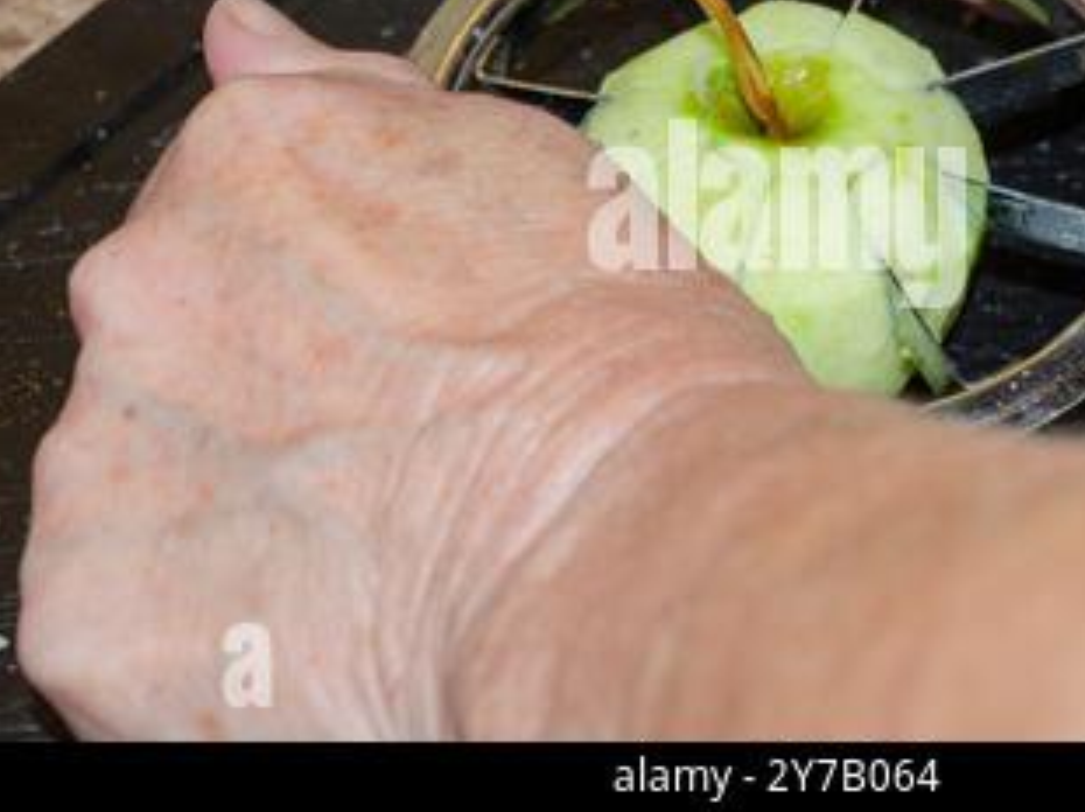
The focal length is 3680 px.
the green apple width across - 5.5cm
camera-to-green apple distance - 50.9cm
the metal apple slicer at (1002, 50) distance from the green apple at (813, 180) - 7.2cm
